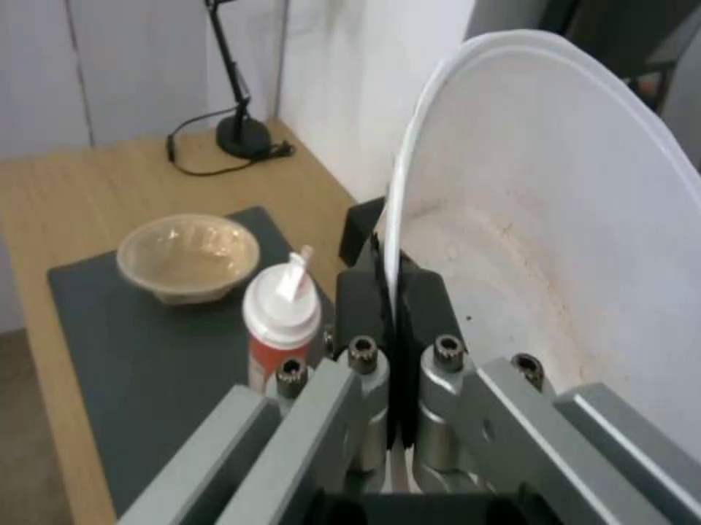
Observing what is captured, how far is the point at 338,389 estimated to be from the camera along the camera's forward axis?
0.075 meters

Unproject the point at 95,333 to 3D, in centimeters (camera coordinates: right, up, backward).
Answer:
(-38.4, -8.0, -52.5)

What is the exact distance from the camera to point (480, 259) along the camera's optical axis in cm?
20.5

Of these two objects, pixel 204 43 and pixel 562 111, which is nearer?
pixel 562 111

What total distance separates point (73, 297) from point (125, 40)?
78.9cm

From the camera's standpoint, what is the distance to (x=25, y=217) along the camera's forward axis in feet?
2.014

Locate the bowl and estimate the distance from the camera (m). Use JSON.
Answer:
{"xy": [188, 261], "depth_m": 0.620}

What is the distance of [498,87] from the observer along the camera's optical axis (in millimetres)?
173

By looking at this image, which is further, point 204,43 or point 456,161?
point 204,43

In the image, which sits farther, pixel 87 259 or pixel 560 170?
pixel 87 259

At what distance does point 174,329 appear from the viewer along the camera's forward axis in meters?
0.566

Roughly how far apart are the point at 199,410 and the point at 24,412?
38.93 inches

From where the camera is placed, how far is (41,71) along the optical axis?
96.0 centimetres

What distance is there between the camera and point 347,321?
0.100 metres

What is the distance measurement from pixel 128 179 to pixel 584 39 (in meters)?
0.883

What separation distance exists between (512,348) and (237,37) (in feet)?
3.872

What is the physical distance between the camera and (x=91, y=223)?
646 mm

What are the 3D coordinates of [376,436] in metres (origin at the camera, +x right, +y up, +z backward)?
(0.006, -0.034, -0.091)
